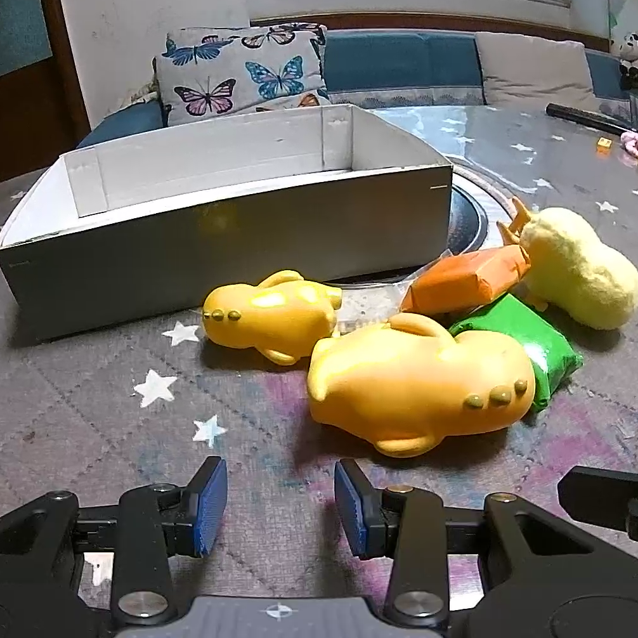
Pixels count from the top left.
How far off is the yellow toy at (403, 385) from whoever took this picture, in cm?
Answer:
17.1
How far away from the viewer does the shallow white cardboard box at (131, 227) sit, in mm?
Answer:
238
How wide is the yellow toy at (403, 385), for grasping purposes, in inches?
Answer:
2.1
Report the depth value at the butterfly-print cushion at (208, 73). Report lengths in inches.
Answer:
57.6
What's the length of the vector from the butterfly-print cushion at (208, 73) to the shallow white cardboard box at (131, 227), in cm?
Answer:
155.5
